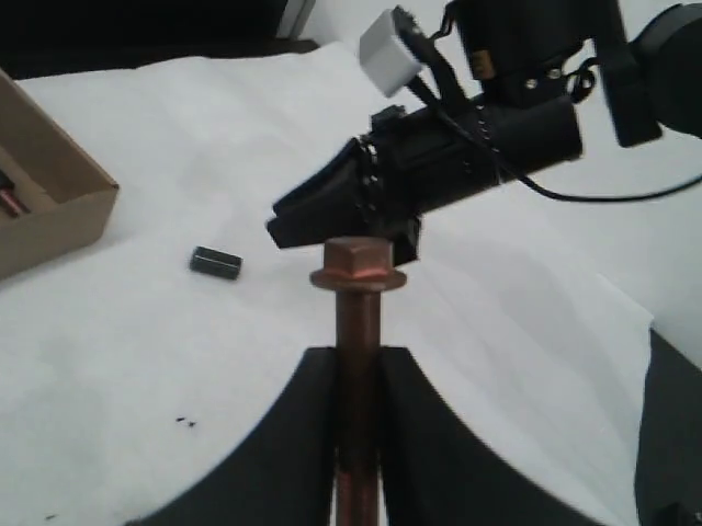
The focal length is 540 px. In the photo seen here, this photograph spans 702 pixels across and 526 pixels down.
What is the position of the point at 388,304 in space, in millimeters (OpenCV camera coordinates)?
(32, 56, 467)

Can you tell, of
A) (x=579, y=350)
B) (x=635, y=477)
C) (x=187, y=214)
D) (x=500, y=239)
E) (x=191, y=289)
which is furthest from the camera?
(x=500, y=239)

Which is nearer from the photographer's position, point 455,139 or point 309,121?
point 455,139

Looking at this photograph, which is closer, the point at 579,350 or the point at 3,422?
the point at 3,422

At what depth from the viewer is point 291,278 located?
43.2 cm

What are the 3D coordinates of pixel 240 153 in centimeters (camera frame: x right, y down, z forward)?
(-10.5, -8.1, 51.4)

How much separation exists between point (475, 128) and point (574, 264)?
1.640 ft

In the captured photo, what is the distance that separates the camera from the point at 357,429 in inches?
4.08

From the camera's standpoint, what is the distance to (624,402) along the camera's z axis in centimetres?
54.3

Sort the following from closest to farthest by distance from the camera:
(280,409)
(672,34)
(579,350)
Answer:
(280,409), (672,34), (579,350)

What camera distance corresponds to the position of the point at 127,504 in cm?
26.7

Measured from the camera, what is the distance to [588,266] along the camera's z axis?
0.73 m

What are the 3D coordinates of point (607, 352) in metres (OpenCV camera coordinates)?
(0.278, 0.123, 0.594)

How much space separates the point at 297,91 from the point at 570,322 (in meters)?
0.42

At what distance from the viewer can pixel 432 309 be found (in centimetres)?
49.4

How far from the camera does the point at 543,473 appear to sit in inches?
16.50

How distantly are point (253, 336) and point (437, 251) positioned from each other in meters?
0.26

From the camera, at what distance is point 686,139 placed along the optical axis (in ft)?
2.08

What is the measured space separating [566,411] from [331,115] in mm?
414

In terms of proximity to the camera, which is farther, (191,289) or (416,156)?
(191,289)

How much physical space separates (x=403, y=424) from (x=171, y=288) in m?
0.31

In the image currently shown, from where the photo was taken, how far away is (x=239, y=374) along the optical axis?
34.8cm

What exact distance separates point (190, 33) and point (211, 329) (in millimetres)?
432
